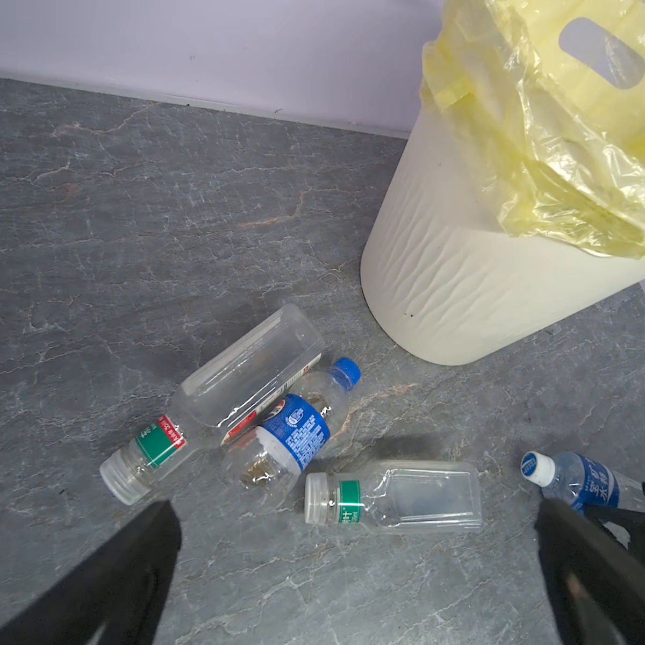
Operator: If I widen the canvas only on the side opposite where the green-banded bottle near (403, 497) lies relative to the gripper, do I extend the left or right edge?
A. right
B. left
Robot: B.
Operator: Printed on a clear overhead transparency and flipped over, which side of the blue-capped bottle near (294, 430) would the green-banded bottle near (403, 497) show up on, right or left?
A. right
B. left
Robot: B.
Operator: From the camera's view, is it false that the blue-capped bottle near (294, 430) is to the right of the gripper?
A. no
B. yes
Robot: B.
